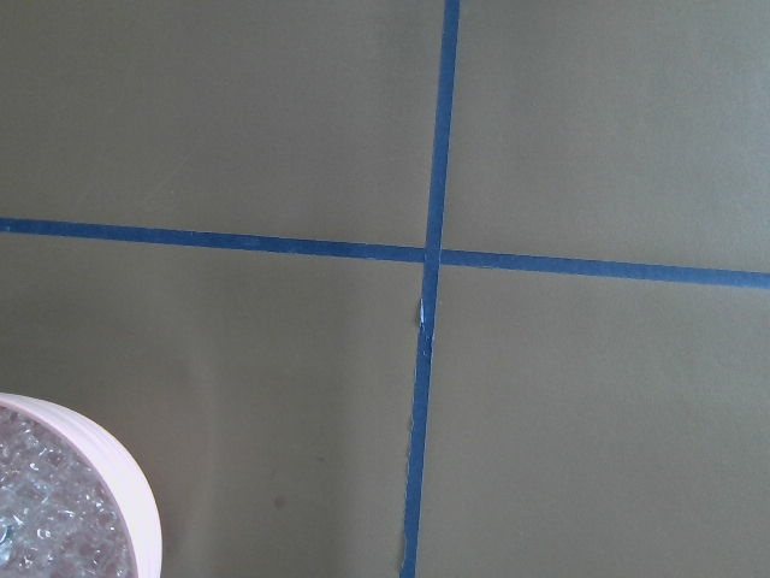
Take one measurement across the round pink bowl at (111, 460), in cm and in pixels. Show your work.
Physical span ≈ 10.6 cm
Opposite edges: (41, 400), (161, 550)
Span in the image = sqrt((161 - 41)^2 + (550 - 400)^2) = 192 px
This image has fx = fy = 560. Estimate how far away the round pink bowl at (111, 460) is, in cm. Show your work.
Distance from the camera = focal length * physical span / span in the image = 560 * 10.6 / 192 = 30.9 cm
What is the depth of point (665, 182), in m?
0.365
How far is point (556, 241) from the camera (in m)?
0.366
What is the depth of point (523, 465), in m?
0.363
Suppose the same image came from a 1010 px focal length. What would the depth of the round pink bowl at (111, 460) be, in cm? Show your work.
Distance from the camera = focal length * physical span / span in the image = 1010 * 10.6 / 192 = 55.8 cm
